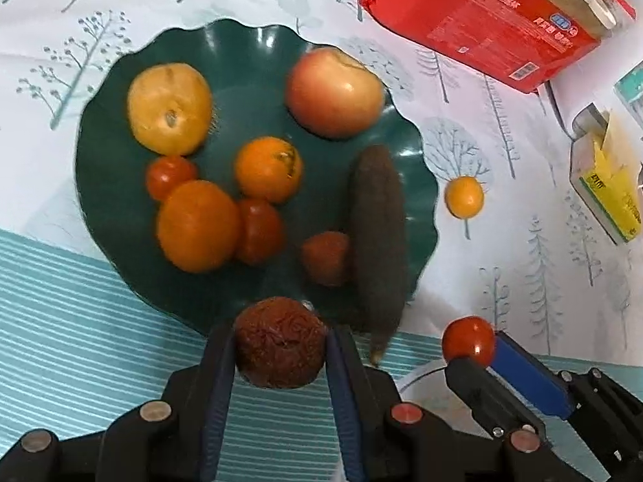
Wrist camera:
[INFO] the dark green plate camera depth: 283 mm
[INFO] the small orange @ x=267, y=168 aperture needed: 38 mm
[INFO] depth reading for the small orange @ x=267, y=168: 219 mm
